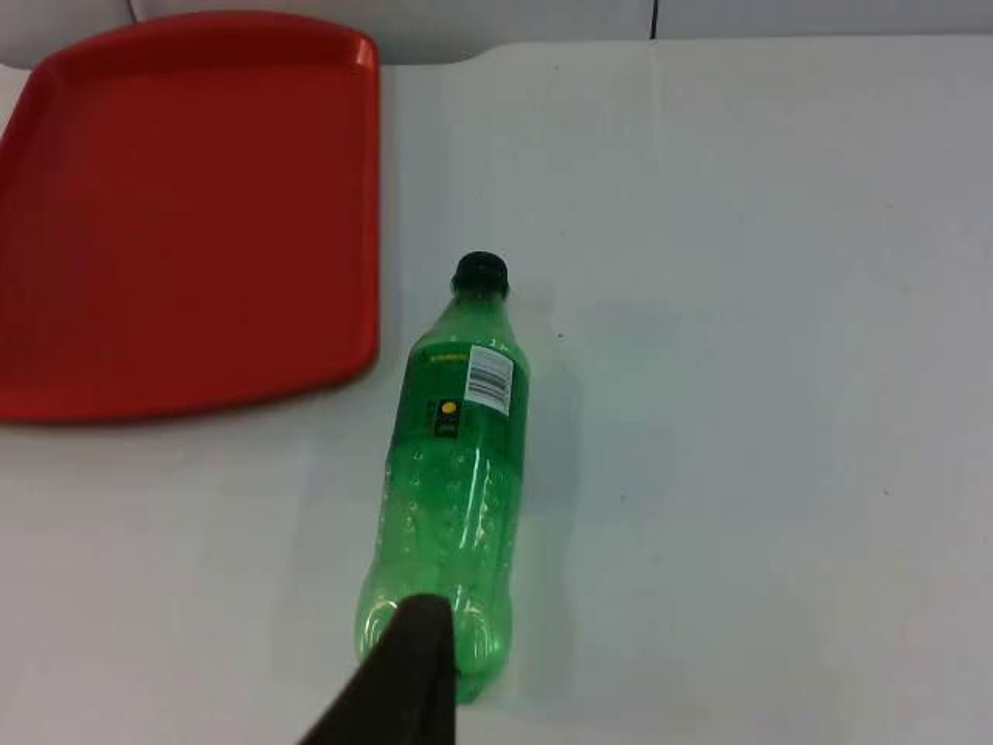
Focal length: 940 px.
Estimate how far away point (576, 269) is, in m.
0.565
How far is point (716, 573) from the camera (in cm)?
43.4
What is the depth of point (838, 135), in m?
0.636
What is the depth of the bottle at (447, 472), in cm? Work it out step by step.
True span ~ 6.1 cm
Endpoints: (386, 461), (520, 486)
Apparent span = sqrt((520 - 386)**2 + (486 - 461)**2) = 136 px
Depth = focal length * true span / apparent span = 940 * 6.1 / 136 = 42.2 cm
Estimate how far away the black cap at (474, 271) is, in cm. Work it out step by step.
True span ~ 2.7 cm
Endpoints: (456, 270), (505, 275)
Apparent span = sqrt((505 - 456)**2 + (275 - 270)**2) = 49 px
Depth = focal length * true span / apparent span = 940 * 2.7 / 49 = 51.8 cm
